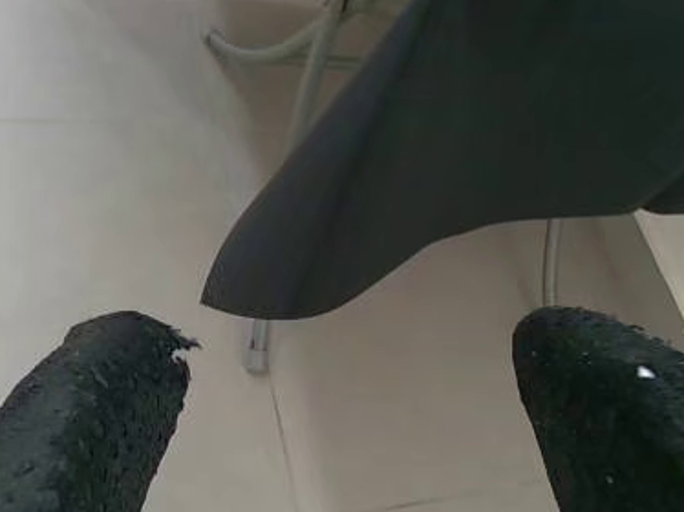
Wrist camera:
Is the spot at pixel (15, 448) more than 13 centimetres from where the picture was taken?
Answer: No
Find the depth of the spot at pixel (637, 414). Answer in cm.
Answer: 7.5 centimetres
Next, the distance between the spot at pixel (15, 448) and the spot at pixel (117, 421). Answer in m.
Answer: 0.014 metres
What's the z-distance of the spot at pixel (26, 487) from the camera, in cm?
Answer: 6.0 centimetres
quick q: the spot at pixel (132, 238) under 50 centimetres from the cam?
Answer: No
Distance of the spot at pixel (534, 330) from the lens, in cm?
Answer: 10.0 centimetres
